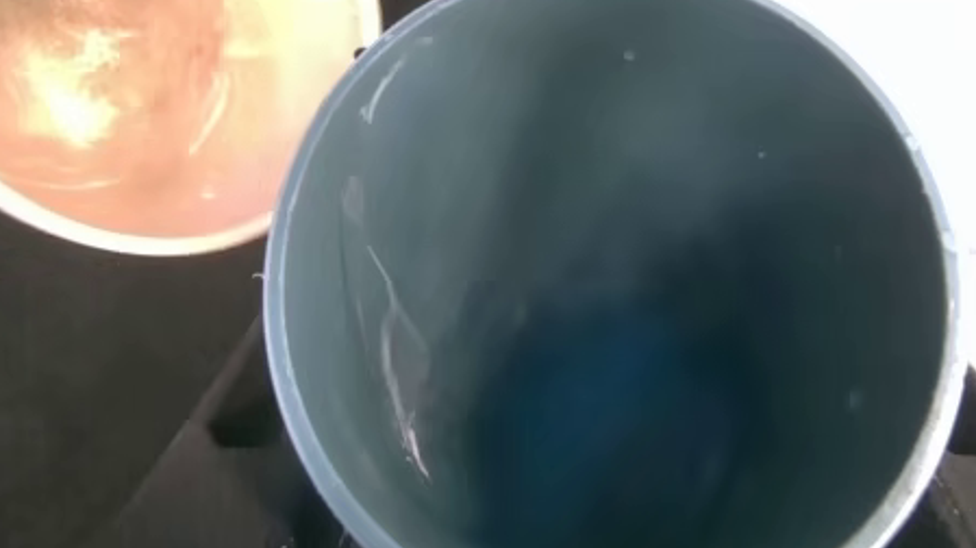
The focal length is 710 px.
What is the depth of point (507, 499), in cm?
12.3
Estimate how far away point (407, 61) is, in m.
0.086
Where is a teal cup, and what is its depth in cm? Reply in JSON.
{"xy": [614, 299], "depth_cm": 12.7}
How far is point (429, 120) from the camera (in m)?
0.095
